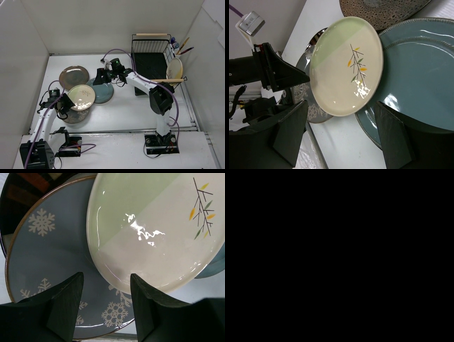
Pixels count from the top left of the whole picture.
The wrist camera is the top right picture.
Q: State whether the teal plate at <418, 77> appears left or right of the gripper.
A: Right
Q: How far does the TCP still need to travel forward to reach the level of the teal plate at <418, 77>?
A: 6.9 cm
